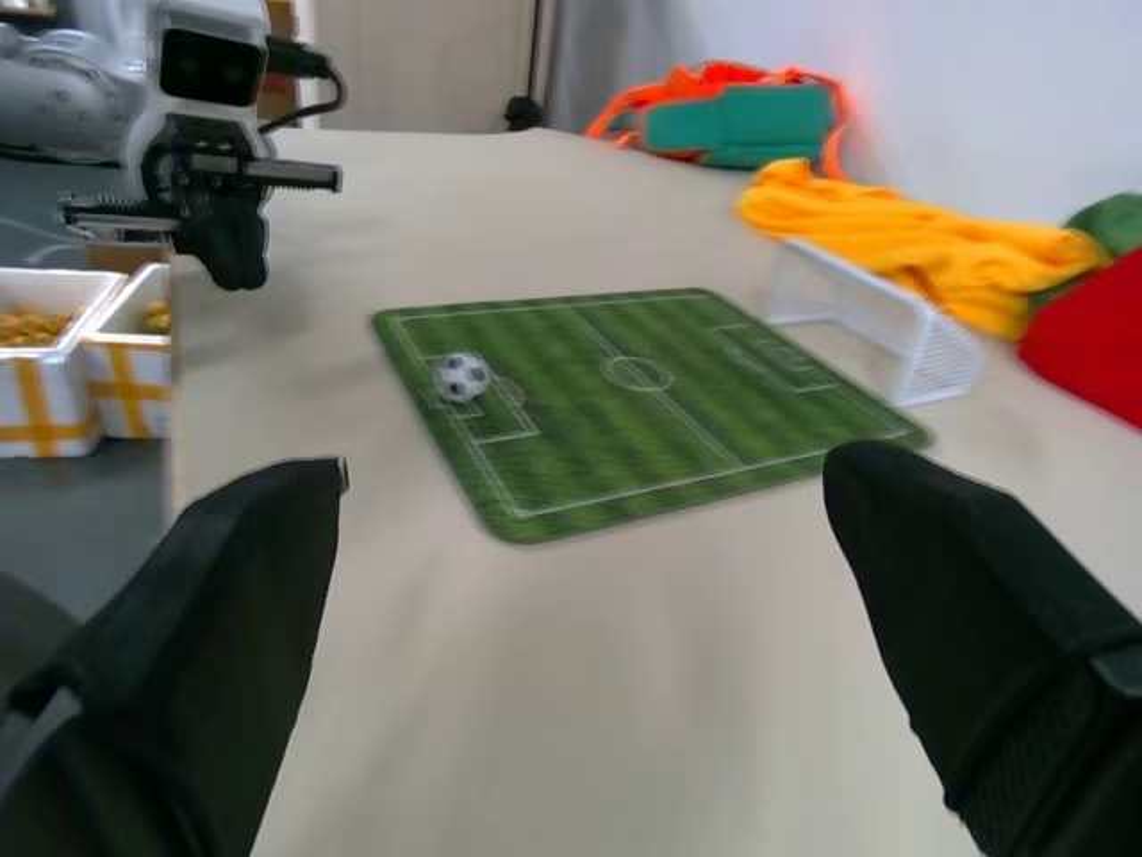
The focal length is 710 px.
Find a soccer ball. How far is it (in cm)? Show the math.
Location: (461, 374)
Edge pixels: (438, 385), (489, 368)
Size in pixels = √((489 - 438)² + (385 - 368)²) = 54 px
Physical size ≈ 2.5 cm
Distance = focal length × physical size / size in pixels = 710 × 2.5 / 54 = 32.9 cm
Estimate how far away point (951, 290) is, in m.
0.501
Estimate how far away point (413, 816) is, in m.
0.165
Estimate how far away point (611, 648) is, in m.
0.215
